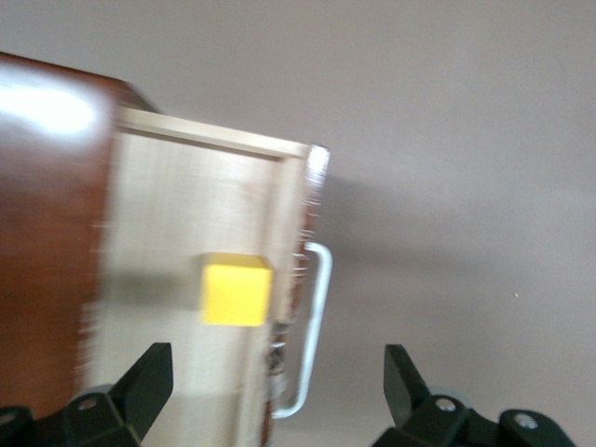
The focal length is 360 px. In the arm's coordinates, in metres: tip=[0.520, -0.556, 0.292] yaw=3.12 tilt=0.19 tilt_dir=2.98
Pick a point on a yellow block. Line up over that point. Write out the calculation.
Yellow block: pixel (237, 279)
Going straight down, the gripper lands at: (259, 294)
Offset right in the image ≈ -0.016 m
Offset up in the image ≈ 0.013 m
Image right, in the arm's axes = (cos(yaw), sin(yaw)) = (cos(3.12), sin(3.12)) = (-1.000, 0.022)
Image up, in the arm's axes = (-sin(yaw), cos(yaw)) = (-0.022, -1.000)
Move = offset right × image right + offset up × image up = -0.016 × (-1.000, 0.022) + 0.013 × (-0.022, -1.000) = (0.016, -0.013) m
Goal = tip + move = (0.520, -0.556) + (0.016, -0.013) = (0.536, -0.569) m
Length of the move = √(0.016² + (-0.013)²) = 0.021 m
Already lined up (within 0.02 m)? 0.021 ≥ 0.02, so no
